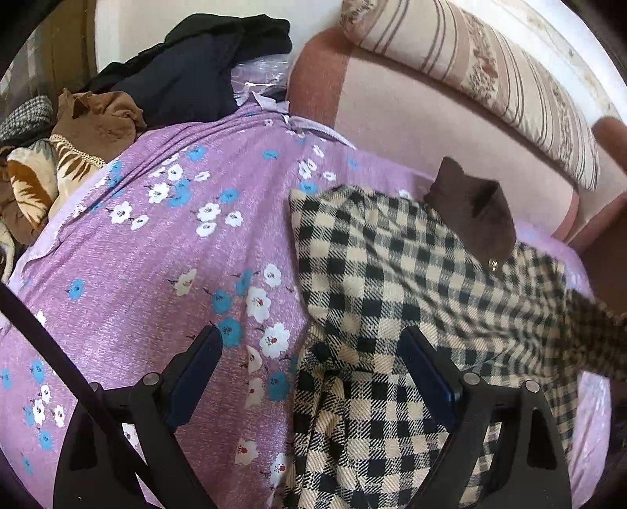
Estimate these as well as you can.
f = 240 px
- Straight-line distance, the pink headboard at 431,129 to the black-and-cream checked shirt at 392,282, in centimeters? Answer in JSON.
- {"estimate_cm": 34.0}
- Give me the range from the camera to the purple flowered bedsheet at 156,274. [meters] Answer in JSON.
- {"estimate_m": 0.178}
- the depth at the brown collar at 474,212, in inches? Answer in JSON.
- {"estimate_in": 11.1}
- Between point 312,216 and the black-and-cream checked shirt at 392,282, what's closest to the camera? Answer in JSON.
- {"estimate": "black-and-cream checked shirt at 392,282"}
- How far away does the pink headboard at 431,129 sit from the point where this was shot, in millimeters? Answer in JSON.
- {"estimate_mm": 343}
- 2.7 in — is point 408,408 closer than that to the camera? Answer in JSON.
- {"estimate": false}
